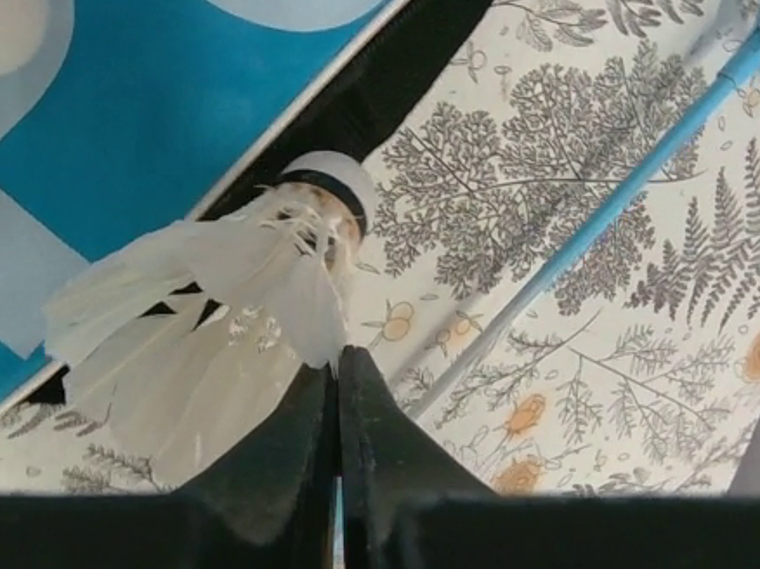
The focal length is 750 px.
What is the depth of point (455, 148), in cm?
24.2
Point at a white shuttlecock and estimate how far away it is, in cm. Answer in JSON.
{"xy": [191, 323], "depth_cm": 15.3}
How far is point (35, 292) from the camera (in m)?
0.17
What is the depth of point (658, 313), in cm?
33.7
